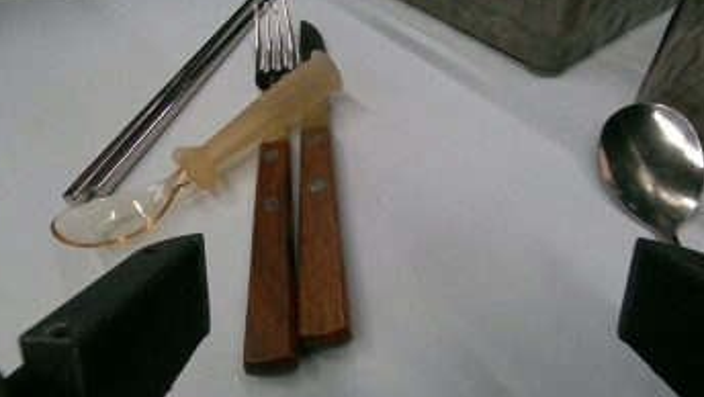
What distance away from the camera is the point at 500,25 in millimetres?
220

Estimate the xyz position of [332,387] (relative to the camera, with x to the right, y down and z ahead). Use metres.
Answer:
(-0.006, 0.055, 0.128)

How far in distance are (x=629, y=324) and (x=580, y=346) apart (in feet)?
0.156

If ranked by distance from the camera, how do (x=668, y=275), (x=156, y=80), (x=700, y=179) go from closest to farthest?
(x=668, y=275) < (x=700, y=179) < (x=156, y=80)

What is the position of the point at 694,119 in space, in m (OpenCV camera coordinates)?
(0.132, -0.030, 0.167)

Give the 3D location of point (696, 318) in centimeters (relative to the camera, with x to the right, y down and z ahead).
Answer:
(5.7, 2.0, 7.0)

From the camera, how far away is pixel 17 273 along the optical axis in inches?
6.70

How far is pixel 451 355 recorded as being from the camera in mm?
131

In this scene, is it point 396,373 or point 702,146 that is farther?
point 702,146

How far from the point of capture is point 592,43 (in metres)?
0.215

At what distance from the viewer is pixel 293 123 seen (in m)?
0.202

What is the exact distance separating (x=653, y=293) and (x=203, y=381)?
0.396 feet

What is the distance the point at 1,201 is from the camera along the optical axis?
19.7cm

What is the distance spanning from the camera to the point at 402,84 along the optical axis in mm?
222

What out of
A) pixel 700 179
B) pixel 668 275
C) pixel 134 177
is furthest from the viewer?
pixel 134 177

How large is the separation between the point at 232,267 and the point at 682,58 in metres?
0.182

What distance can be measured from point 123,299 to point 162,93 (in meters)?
0.195

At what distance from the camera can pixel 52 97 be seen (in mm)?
249

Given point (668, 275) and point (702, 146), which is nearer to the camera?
point (668, 275)

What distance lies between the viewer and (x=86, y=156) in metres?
0.211

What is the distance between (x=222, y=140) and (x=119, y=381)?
136 mm

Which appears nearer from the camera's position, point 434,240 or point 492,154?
point 434,240

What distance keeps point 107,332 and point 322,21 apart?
24.6 cm
